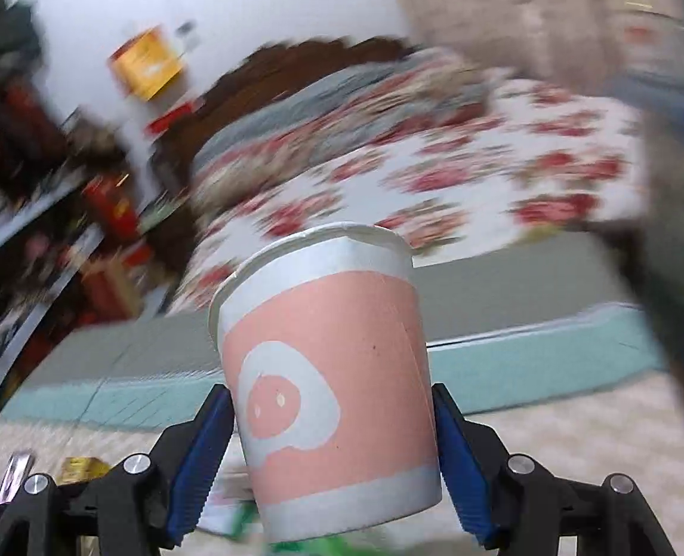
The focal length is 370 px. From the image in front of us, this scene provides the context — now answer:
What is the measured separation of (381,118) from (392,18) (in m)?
1.228

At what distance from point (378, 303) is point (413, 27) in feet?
8.256

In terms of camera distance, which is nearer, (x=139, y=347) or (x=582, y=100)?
(x=139, y=347)

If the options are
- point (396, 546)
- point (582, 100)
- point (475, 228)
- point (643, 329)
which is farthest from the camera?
point (582, 100)

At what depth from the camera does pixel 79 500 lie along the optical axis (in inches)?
2.24

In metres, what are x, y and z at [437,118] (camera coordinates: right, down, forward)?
(0.366, -0.615, 1.291)

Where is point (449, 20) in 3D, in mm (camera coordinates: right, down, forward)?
(580, -1380, 1547)

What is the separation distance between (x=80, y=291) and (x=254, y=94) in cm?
148.5

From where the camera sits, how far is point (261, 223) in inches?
41.82

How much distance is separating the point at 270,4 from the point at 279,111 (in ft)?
2.614

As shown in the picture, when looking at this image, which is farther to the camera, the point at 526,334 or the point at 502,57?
the point at 502,57

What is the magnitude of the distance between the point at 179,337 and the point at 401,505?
0.513m

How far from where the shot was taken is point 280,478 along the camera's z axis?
90 mm

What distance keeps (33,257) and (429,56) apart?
7.594 ft

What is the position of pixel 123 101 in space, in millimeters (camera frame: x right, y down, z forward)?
(-1368, -1161, 1855)

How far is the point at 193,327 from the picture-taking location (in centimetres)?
53.3

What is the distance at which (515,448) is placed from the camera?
0.739ft

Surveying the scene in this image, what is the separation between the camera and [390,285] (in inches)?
4.21

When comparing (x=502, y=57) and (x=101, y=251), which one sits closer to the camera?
(x=502, y=57)

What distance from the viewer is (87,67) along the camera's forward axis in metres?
1.674

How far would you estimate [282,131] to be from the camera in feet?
5.749

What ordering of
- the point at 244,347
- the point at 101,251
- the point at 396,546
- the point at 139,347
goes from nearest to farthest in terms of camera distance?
the point at 244,347
the point at 396,546
the point at 139,347
the point at 101,251

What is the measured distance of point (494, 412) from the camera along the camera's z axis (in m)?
0.259
